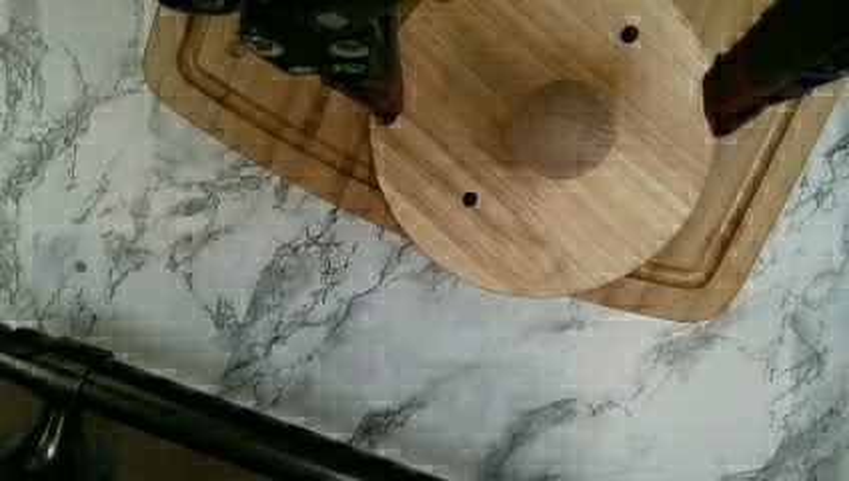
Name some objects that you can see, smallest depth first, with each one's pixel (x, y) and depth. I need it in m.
- black metal rail: [75, 377], 0.237 m
- wooden cutting board: [313, 137], 0.286 m

